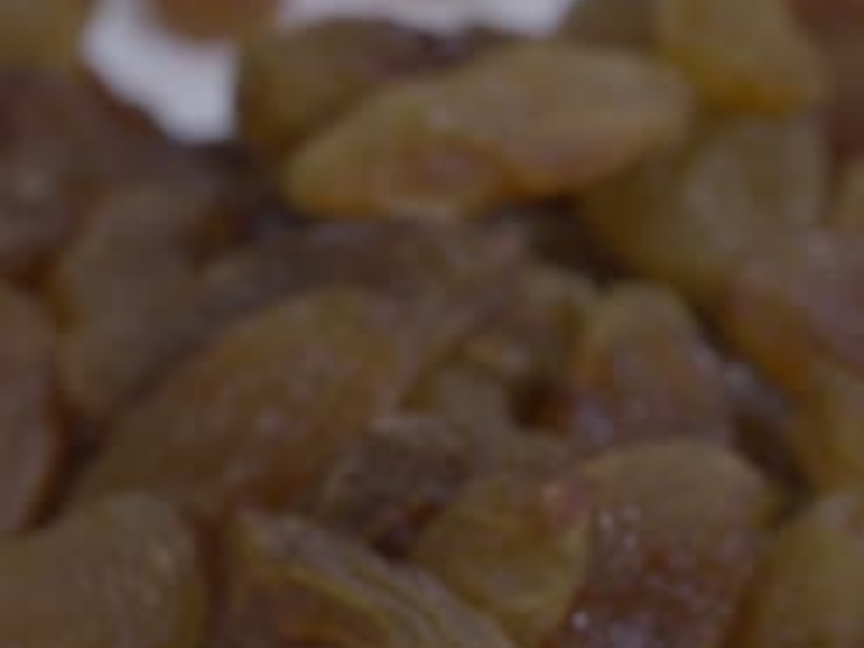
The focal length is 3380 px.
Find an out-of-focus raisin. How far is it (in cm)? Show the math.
Location: (489, 134)
Opposite edges: (283, 179), (688, 88)
Size in pixels = sqrt((688 - 283)**2 + (179 - 88)**2) = 415 px
Physical size ~ 1.5 cm
Depth = focal length * physical size / size in pixels = 3380 * 1.5 / 415 = 12.2 cm
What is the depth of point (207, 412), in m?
0.112
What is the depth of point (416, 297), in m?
0.118
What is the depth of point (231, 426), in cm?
11.2
